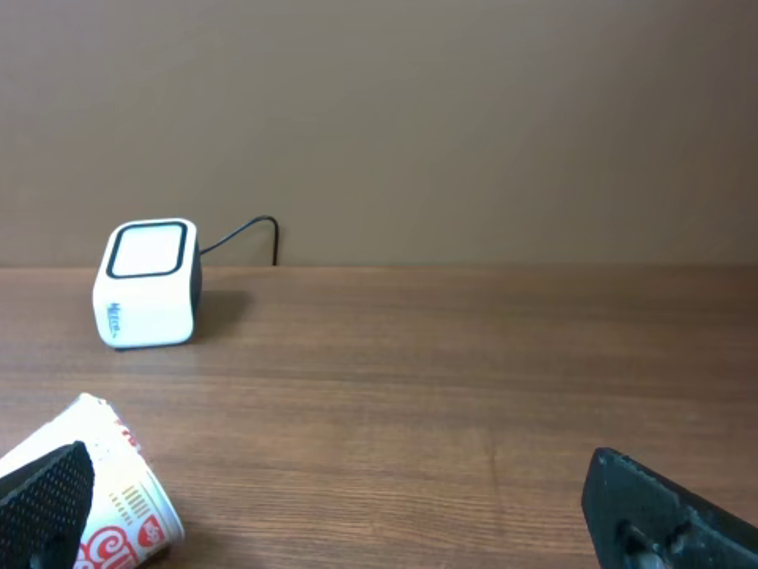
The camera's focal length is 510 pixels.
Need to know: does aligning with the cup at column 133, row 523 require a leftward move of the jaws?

yes

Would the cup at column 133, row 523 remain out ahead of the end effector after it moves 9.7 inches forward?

no

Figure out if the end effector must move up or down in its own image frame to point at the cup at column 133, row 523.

Nudge it down.

